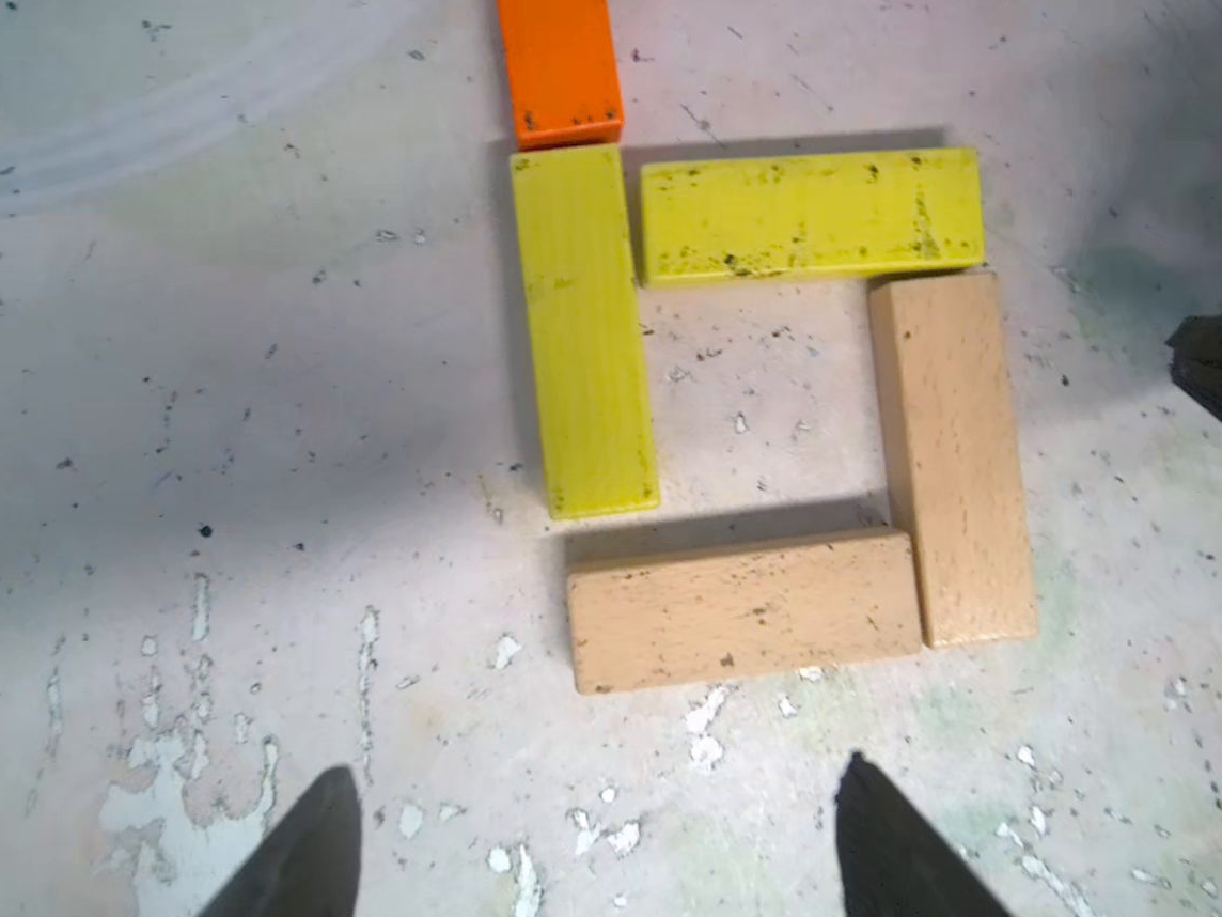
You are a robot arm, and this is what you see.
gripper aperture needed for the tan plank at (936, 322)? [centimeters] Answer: 3.2
